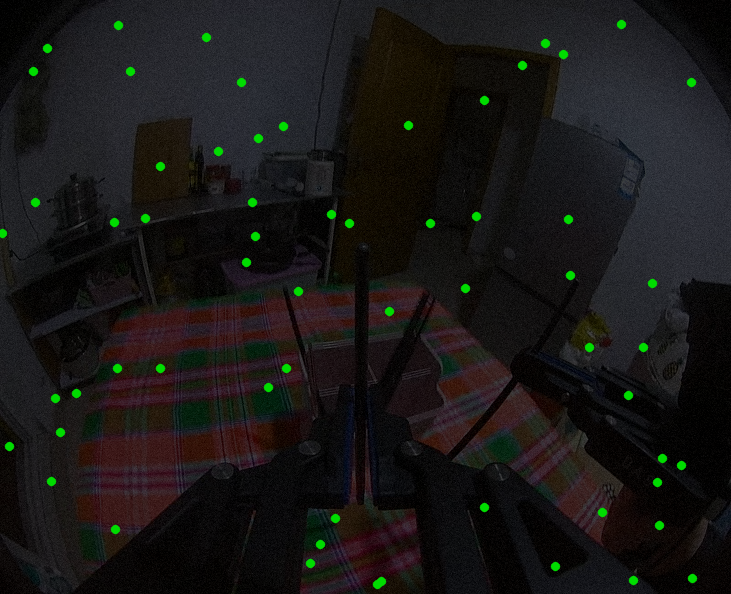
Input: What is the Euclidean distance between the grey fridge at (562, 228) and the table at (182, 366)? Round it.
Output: about 131 centimetres
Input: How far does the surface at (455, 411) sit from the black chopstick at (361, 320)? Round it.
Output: about 38 centimetres
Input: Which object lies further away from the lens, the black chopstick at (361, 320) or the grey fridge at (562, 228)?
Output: the grey fridge
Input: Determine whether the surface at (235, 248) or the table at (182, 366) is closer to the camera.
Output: the table at (182, 366)
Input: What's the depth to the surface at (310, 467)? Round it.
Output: about 7 centimetres
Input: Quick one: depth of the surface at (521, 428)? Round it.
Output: about 39 centimetres
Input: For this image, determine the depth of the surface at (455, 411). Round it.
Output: about 41 centimetres
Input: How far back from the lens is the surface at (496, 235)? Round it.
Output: about 272 centimetres
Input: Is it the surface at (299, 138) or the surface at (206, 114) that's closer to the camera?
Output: the surface at (206, 114)
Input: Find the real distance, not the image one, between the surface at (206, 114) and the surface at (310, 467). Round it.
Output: about 168 centimetres
